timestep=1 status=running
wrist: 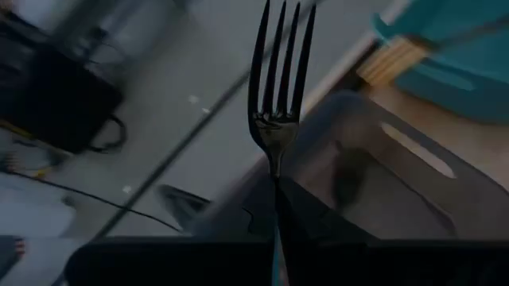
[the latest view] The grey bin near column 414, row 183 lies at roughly 0.2 m from the camera.
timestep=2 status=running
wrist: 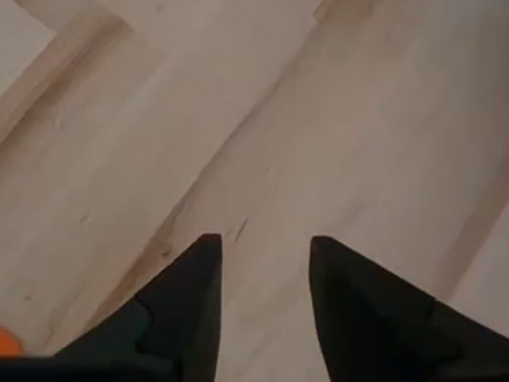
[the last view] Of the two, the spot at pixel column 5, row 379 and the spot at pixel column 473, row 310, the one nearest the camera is the spot at pixel column 5, row 379.
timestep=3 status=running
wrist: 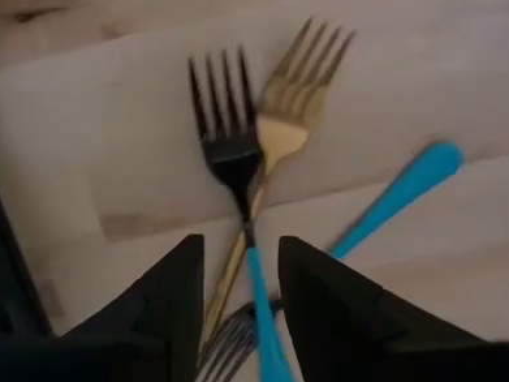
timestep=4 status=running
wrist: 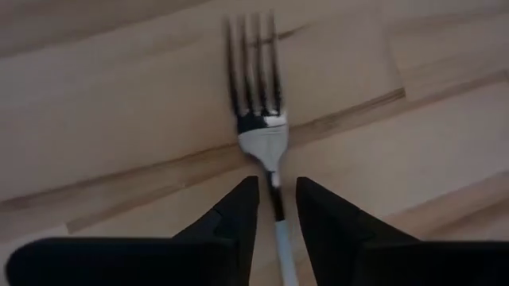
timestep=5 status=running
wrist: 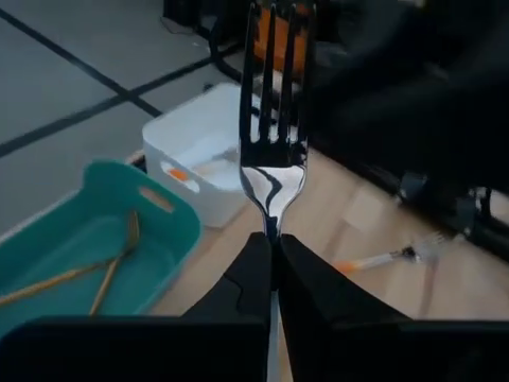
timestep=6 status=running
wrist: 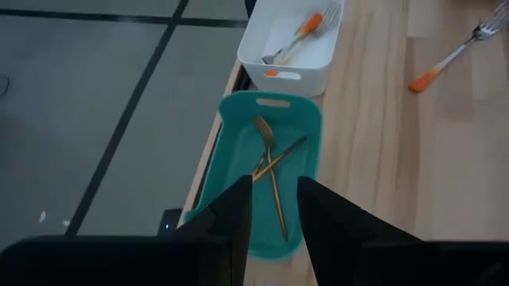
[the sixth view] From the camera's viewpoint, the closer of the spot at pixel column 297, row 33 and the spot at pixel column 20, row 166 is the spot at pixel column 297, row 33.
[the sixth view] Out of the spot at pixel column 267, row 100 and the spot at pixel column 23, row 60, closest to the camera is the spot at pixel column 267, row 100.
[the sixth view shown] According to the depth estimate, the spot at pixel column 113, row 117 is 1.6 m from the camera.
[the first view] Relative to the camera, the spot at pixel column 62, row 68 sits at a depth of 1.6 m.
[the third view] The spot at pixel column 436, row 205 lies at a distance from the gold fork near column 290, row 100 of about 0.1 m.
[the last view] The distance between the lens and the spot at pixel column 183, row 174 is 1.3 m.
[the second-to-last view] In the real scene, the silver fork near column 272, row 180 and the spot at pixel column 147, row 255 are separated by 0.3 m, point to point.
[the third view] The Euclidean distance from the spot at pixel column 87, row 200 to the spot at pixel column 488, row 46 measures 0.2 m.
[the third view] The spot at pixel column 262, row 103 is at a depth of 0.2 m.
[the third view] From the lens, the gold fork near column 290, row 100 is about 0.2 m away.
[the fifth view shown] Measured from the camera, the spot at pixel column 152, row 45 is 2.4 m away.
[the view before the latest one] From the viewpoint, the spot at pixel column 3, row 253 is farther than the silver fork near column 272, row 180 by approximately 0.2 m.
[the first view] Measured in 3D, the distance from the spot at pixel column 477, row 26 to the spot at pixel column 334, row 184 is 0.2 m.
